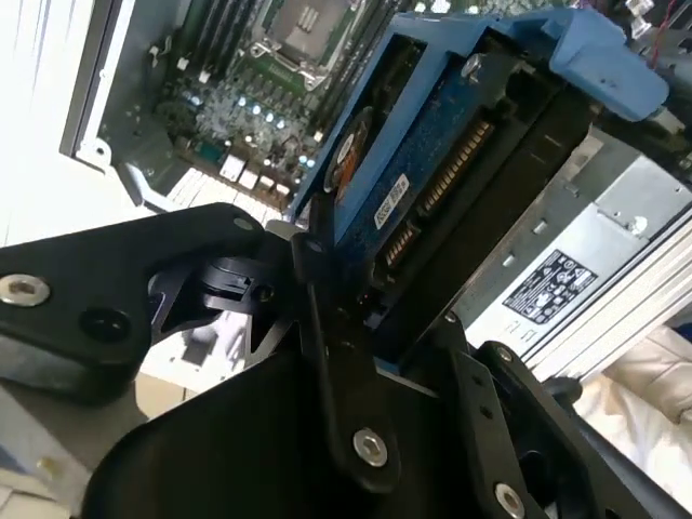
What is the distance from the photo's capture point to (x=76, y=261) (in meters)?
0.071

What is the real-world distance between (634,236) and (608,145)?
2.90 inches

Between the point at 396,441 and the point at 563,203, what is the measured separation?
0.328m

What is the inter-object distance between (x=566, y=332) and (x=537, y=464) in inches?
12.80

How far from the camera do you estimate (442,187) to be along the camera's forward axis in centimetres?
9.4

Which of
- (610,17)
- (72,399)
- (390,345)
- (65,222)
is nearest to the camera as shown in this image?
(72,399)

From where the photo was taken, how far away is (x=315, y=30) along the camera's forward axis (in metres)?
0.379

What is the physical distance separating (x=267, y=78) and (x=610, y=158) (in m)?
0.300

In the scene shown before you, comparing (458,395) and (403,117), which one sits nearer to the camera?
(458,395)

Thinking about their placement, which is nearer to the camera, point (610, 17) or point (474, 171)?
point (474, 171)

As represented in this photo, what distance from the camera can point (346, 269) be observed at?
4.50 inches

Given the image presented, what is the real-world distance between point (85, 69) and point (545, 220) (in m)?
0.347

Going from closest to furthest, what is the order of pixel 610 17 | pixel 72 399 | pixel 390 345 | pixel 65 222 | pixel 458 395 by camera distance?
pixel 72 399, pixel 458 395, pixel 390 345, pixel 610 17, pixel 65 222

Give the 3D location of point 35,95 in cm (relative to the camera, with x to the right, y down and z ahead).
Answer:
(-19.9, -10.7, 27.1)

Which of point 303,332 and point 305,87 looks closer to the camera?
point 303,332

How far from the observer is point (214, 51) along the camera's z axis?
0.385m

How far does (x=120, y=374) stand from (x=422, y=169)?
75 millimetres

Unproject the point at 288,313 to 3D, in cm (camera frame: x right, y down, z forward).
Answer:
(-1.3, 1.1, 9.7)

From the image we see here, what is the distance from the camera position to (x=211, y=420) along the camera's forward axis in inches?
2.52

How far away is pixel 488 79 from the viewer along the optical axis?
89mm

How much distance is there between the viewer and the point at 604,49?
7.5 centimetres

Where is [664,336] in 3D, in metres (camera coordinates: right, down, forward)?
(0.636, 0.147, 0.847)

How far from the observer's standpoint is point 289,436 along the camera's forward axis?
6.8 centimetres
